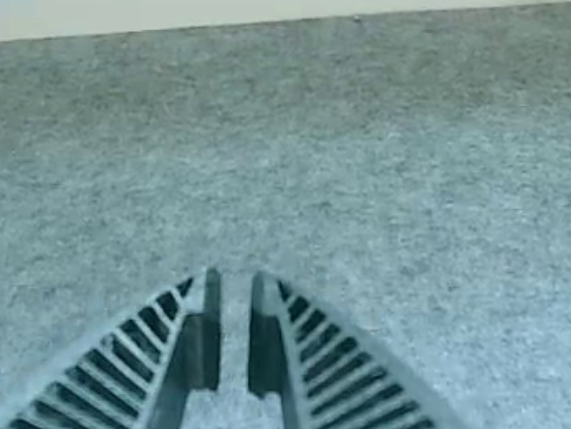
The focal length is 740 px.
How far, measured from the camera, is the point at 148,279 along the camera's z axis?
0.295m

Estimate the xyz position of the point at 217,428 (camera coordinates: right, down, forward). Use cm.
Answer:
(-2.2, 6.9, 24.9)

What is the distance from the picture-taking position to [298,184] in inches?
13.16

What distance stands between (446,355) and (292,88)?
17.4cm

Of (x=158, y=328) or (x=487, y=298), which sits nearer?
(x=158, y=328)

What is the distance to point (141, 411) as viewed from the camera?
0.099 metres

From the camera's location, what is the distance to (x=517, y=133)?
35.7 centimetres

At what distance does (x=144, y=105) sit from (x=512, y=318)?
20.8 centimetres

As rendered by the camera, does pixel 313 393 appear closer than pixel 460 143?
Yes

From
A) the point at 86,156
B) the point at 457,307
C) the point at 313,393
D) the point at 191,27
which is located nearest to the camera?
the point at 313,393

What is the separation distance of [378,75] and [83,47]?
17.0 cm

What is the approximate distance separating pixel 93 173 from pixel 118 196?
0.022m

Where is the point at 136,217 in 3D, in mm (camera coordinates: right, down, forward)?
(-64, 1, 321)

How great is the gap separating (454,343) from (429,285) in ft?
0.088

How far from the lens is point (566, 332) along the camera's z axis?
275 millimetres

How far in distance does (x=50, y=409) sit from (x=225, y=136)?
10.62 inches

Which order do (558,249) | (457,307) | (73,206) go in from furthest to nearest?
(73,206), (558,249), (457,307)

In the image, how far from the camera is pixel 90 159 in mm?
350

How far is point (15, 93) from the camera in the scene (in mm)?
389

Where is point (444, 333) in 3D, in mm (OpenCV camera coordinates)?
(57, 43, 275)

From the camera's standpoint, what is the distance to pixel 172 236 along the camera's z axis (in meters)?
0.312

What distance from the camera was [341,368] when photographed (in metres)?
0.105
